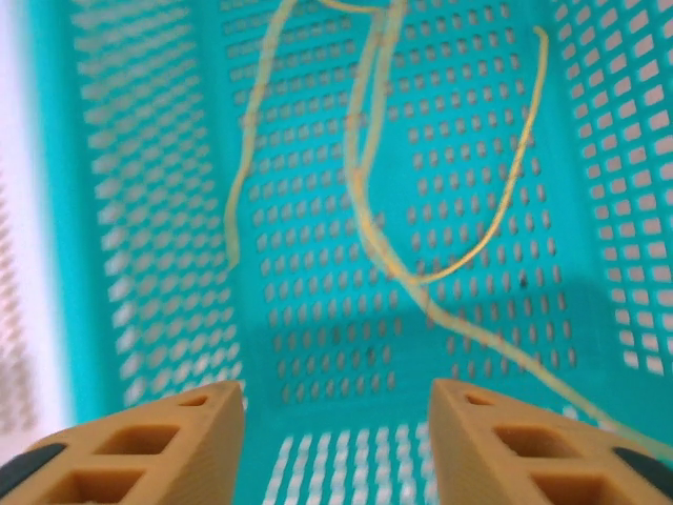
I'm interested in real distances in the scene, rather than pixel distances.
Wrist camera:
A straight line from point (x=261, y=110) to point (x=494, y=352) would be 0.197 meters long.
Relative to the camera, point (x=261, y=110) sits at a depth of 0.253 meters.
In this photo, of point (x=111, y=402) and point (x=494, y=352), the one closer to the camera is point (x=111, y=402).
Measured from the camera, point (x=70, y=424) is 0.153 meters away.
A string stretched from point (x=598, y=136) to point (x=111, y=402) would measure 0.249 meters.
